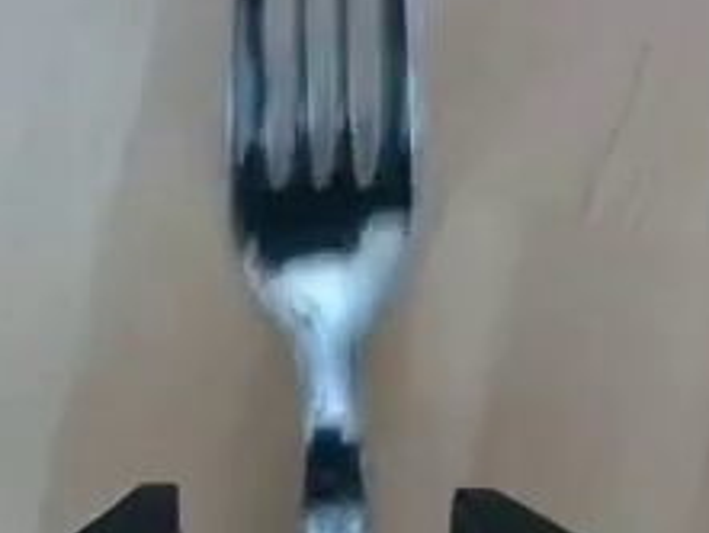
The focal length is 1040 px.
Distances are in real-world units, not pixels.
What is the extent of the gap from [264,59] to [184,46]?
12mm

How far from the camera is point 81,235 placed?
0.146 m

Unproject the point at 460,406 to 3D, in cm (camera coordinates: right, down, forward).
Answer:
(1.5, 2.0, 15.3)

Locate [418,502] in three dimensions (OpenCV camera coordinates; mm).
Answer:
(9, 34, 151)

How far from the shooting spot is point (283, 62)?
149mm

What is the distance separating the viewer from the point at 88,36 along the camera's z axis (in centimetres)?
14.7

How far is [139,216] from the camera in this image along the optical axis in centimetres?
14.7

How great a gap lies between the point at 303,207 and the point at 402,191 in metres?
0.014

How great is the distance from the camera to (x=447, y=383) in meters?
0.152

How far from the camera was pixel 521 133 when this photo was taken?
155 millimetres

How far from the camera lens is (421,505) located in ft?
0.497

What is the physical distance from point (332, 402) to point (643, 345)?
0.151 ft

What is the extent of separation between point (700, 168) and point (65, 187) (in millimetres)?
91

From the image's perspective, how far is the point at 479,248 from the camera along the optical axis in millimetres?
154

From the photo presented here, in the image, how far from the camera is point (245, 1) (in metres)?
0.150

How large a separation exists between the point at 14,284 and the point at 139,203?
21 mm

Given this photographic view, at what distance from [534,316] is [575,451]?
0.067 ft

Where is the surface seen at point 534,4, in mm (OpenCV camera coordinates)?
(24, -37, 155)
